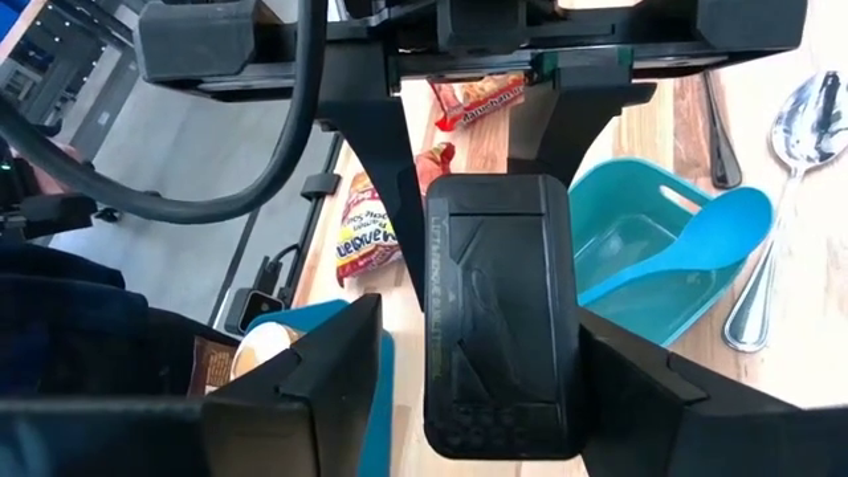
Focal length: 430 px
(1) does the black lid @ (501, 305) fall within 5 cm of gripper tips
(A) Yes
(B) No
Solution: (A)
